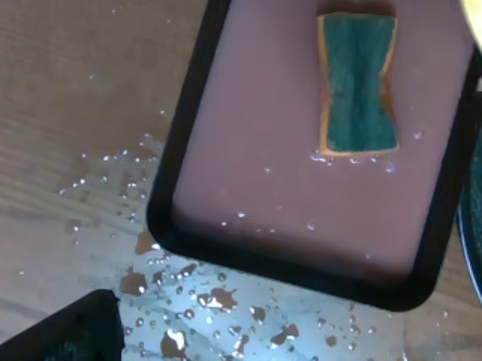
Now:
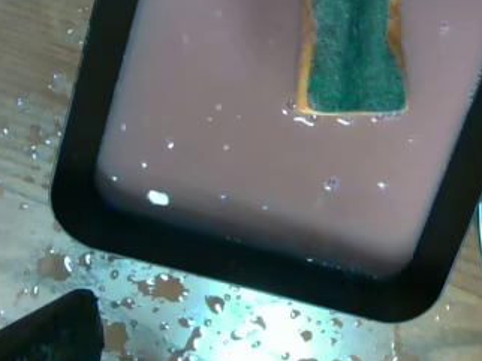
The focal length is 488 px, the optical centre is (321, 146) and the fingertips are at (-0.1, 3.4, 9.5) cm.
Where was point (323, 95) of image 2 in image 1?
[338, 140]
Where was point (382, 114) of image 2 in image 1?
[380, 153]
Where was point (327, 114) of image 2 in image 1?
[341, 154]
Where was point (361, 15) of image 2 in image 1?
[361, 84]
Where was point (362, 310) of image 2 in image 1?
[373, 302]
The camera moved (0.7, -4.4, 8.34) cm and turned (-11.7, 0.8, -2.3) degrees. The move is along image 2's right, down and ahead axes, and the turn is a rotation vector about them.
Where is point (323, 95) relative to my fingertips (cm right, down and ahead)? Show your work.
In image 1: (338, 140)
Lens distortion: small
Without the rotation = (338, 140) rotated by (11.7, -0.8, 2.3) degrees = (334, 39)
Disparity in y = 39 - 95 = -56 px
Pixels from centre = 39 - 146 = -107 px
Depth = (focal length · move down - pixels from centre · move ahead) / disparity = (488 · (-4.4) - (-107) · 8.34) / (-56) = (-2147.2 - (-892.38)) / (-56) = -1254.82 / (-56) = 22.4 cm
Right of the camera = (x - centre x) · depth / focal length = (323 - 321) · 22.4 / 488 = 0.1 cm
Down from the camera = (y - centre y) · depth / focal length = (95 - 146) · 22.4 / 488 = -2.3 cm
From the fingertips = (right, down, depth) - fingertips = (0.1, -2.3, 22.4) - (-0.1, 3.4, 9.5) = (0.2, -5.7, 12.9) cm
Between the fingers? no
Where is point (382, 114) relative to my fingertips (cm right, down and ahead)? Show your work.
In image 1: (380, 153)
Lens distortion: small
Without the rotation = (380, 153) rotated by (11.7, -0.8, 2.3) degrees = (376, 55)
Disparity in y = 55 - 114 = -59 px
Pixels from centre = 55 - 146 = -91 px
Depth = (focal length · move down - pixels from centre · move ahead) / disparity = (488 · (-4.4) - (-91) · 8.34) / (-59) = (-2147.2 - (-758.94)) / (-59) = -1388.26 / (-59) = 23.5 cm
Right of the camera = (x - centre x) · depth / focal length = (382 - 321) · 23.5 / 488 = 2.9 cm
Down from the camera = (y - centre y) · depth / focal length = (114 - 146) · 23.5 / 488 = -1.5 cm
From the fingertips = (right, down, depth) - fingertips = (2.9, -1.5, 23.5) - (-0.1, 3.4, 9.5) = (3.0, -4.9, 14.0) cm
Between the fingers? no
